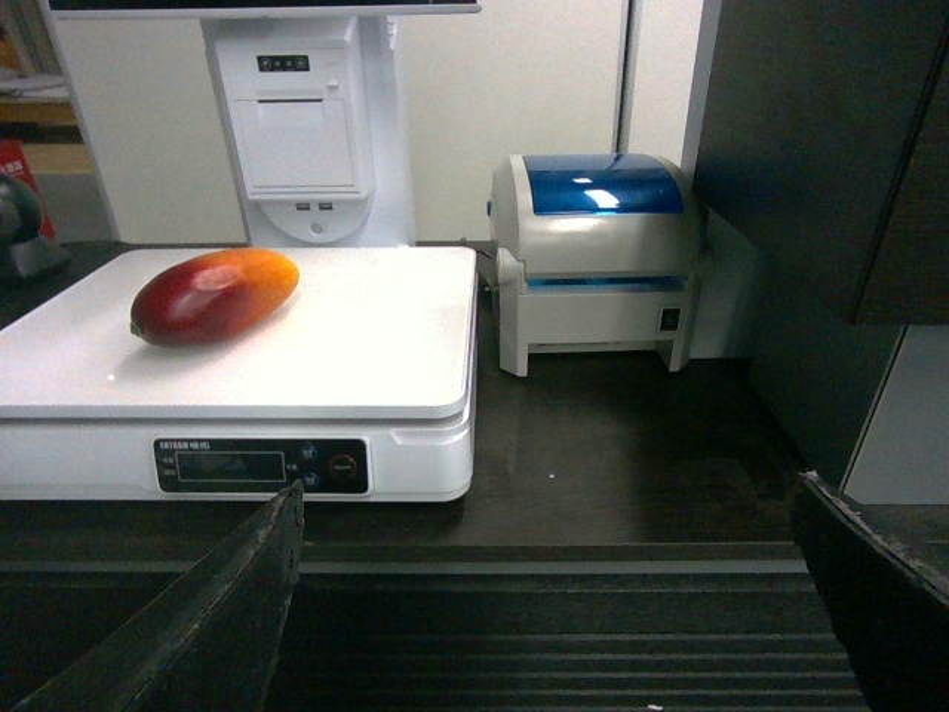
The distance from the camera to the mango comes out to thirty-nine centimetres.
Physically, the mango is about eleven centimetres in length.
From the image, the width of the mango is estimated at six centimetres.
